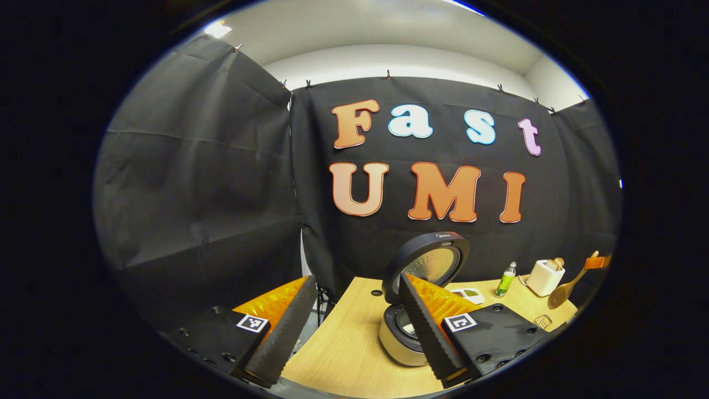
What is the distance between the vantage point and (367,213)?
94.4 centimetres

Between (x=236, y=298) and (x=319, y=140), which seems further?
(x=319, y=140)

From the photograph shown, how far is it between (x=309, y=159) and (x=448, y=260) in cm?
96.0

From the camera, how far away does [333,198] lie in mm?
1026

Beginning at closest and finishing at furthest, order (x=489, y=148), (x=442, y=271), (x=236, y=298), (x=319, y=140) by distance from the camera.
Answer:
(x=442, y=271) < (x=236, y=298) < (x=489, y=148) < (x=319, y=140)

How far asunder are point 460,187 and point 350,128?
69.3cm

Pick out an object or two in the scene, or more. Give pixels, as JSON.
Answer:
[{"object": "cooker", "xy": [399, 341]}]

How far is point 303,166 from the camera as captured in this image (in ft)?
3.425

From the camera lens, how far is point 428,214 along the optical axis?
0.835 metres

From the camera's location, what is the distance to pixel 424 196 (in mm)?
834

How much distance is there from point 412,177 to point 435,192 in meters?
0.141

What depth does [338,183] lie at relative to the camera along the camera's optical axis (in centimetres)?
99.5

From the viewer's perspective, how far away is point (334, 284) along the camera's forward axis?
3.792ft

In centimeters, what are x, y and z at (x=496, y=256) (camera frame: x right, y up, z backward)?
(80.3, -35.0, -71.8)

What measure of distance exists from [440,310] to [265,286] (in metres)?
0.896

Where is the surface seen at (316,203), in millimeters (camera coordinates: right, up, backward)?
(-236, -13, -1074)

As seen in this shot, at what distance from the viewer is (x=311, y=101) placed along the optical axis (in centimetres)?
100.0

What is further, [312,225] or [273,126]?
[312,225]
